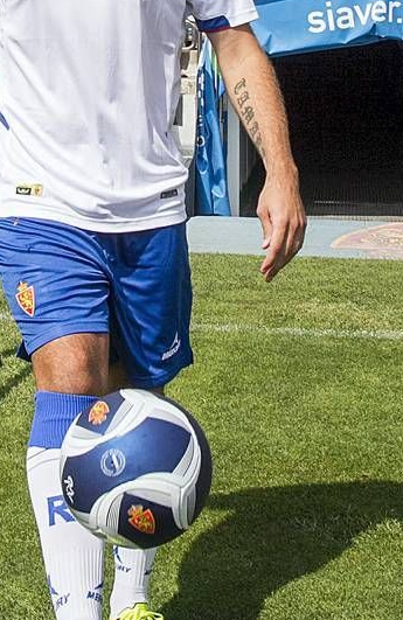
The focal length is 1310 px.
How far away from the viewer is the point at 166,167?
3239mm

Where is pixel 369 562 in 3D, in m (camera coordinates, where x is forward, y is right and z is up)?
(4.29, 0.53, -0.79)

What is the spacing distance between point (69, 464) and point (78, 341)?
32 centimetres

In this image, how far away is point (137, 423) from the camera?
2.89 m

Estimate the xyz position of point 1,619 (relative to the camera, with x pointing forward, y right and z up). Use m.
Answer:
(3.80, -0.57, -0.88)

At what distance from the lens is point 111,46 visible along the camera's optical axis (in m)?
3.08

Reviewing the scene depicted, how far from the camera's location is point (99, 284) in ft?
10.3

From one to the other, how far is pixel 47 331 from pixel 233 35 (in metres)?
0.92

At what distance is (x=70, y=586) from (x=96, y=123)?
108 centimetres

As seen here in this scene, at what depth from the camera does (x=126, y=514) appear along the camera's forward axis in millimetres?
2857

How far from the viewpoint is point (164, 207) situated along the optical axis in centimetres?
323

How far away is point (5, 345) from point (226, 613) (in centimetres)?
335

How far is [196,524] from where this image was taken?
458cm

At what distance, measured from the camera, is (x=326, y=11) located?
37.3 ft

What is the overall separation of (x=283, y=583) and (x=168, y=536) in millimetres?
1297

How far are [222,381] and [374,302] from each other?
2145 mm

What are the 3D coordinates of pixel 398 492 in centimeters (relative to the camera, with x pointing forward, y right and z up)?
(492, 71, -66)

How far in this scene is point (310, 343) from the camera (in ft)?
23.5
